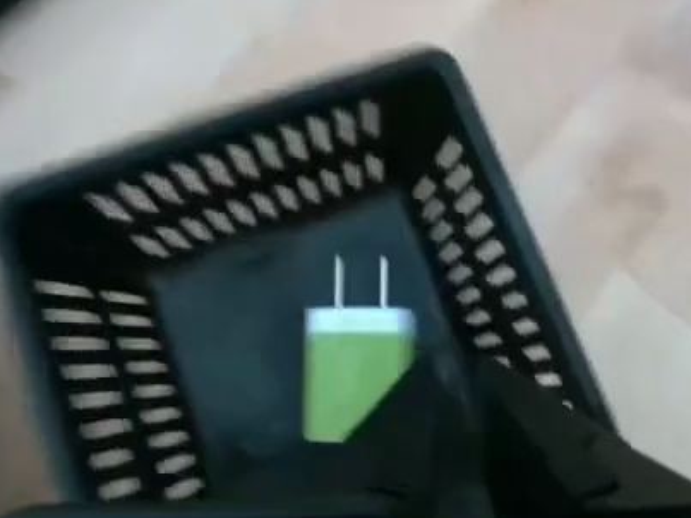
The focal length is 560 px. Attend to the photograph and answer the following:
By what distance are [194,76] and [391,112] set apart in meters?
0.08

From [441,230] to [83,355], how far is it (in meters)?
0.10

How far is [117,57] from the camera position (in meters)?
0.19

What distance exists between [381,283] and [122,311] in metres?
0.08

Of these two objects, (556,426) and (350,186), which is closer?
(556,426)

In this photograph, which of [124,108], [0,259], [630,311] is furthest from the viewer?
[124,108]

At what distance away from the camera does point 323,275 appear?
179 mm

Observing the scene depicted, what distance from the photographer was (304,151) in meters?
0.16

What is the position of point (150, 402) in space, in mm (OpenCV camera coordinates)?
(-54, 40, 159)

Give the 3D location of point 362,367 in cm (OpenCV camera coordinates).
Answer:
(0.5, 2.9, 14.9)

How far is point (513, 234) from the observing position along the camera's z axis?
12.4cm

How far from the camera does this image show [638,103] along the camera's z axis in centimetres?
18.4

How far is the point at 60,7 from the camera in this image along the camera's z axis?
197 millimetres

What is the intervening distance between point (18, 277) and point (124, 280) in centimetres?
4.3

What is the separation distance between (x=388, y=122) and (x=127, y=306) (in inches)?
3.63

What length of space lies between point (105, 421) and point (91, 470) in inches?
0.64

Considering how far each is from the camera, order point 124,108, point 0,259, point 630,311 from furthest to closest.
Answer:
1. point 124,108
2. point 630,311
3. point 0,259

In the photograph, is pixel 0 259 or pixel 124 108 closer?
pixel 0 259

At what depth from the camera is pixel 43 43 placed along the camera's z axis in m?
0.20

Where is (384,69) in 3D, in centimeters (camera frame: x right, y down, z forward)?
(1.0, -4.5, 13.3)

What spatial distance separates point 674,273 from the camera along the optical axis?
17.1 cm

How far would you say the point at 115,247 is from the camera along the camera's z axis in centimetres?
16.5
